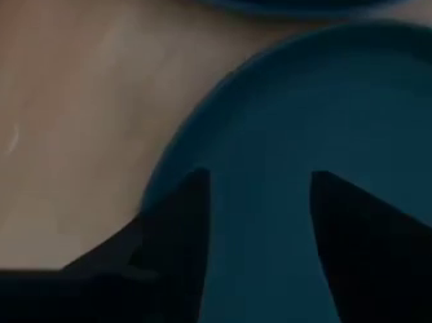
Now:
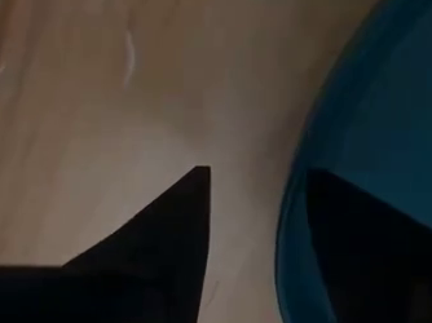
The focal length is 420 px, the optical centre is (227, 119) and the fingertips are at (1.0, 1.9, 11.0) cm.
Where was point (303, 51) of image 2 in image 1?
[135, 140]
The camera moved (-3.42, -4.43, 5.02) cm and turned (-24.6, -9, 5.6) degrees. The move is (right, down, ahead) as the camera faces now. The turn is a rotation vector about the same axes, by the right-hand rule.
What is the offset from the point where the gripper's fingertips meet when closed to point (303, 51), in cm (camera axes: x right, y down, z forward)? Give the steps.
Match in image 1: (135, 140)
Lens distortion: small
With the camera's turn undone = (135, 140) rotated by (24.6, 9, -5.6) degrees = (193, -40)
Shift in x = 193 − 303 = -110 px
Pixels from centre = 193 − 227 = -34 px
Depth = (focal length × move right − pixels from centre × move ahead) / shift = (420 × (-3.42) − (-34) × 5.02) / (-110) = (-1436.4 − (-170.68)) / (-110) = -1265.72 / (-110) = 11.5 cm
Right of the camera = (x − centre x) × depth / focal length = (303 − 227) × 11.5 / 420 = 2.1 cm
Down from the camera = (y − centre y) × depth / focal length = (51 − 119) × 11.5 / 420 = -1.9 cm
From the fingertips = (right, down, depth) − fingertips = (2.1, -1.9, 11.5) − (1.0, 1.9, 11.0) = (1.1, -3.8, 0.5) cm
Between the fingers? no
